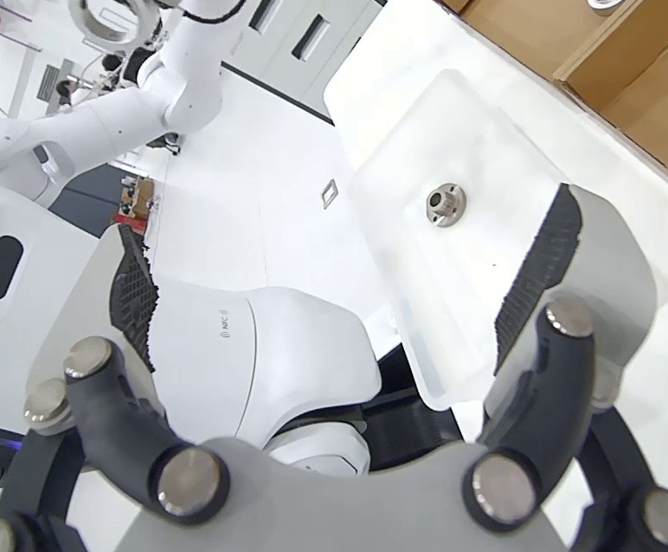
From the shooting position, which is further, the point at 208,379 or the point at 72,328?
the point at 208,379

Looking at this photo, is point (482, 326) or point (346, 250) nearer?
point (482, 326)

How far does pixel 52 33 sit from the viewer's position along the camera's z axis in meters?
5.35

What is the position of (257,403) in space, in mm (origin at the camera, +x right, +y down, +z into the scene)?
(-93, 142, 501)

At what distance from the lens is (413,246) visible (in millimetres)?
553

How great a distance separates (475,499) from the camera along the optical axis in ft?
0.20

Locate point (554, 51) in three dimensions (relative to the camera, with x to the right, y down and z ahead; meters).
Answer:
(0.247, -0.251, 0.423)

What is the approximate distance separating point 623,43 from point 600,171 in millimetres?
115

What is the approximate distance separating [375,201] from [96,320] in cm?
56.4

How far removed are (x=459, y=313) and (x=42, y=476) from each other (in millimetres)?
436

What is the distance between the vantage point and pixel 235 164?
346.6 centimetres

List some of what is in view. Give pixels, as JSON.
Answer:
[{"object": "clear tray", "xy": [406, 132]}]

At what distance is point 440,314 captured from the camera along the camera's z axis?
0.49 meters

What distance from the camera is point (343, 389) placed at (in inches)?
21.86

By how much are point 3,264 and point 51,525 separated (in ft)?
1.28

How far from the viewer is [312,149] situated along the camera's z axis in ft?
7.63

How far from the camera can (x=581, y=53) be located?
0.33 m

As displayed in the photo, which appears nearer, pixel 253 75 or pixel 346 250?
pixel 253 75
